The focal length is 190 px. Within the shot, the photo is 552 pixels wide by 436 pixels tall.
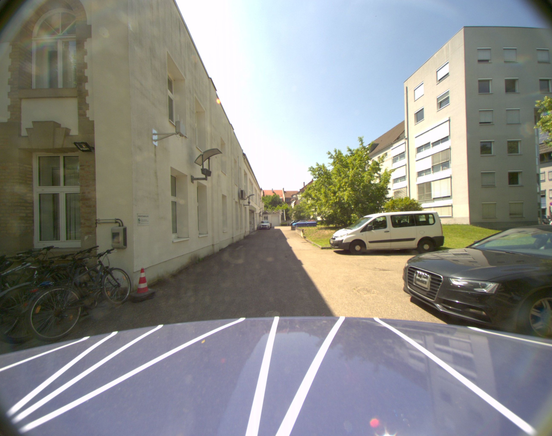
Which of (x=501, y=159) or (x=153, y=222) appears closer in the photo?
(x=153, y=222)

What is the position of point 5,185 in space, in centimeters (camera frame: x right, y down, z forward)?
(-590, -76, 422)

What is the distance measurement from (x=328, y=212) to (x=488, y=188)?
16929 millimetres

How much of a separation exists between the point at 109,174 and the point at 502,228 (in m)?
29.8

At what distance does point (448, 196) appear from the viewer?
68.9ft

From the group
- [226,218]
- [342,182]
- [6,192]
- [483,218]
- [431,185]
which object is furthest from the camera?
[431,185]

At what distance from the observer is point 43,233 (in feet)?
15.7

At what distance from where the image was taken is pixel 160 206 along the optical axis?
534 cm

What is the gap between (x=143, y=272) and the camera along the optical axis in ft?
15.0

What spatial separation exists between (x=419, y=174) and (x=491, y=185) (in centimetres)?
702

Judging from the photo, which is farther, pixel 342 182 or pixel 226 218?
pixel 342 182

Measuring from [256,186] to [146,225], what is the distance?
30.5 meters

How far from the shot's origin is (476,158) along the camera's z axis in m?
19.1

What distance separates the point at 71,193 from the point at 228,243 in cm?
876

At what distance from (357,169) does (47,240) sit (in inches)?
807

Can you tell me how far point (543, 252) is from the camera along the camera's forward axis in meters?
3.65

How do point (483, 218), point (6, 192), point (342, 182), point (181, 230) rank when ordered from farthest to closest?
point (483, 218) > point (342, 182) > point (181, 230) > point (6, 192)

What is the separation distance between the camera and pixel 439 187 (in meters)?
22.1

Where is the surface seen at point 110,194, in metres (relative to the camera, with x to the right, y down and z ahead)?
(-3.58, -0.55, 4.17)

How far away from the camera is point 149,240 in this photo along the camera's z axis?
4866 millimetres

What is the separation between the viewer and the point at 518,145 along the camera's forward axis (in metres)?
19.3

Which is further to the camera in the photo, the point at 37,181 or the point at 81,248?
the point at 37,181

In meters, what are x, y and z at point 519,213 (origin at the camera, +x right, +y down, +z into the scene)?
(24.00, -0.65, 19.21)
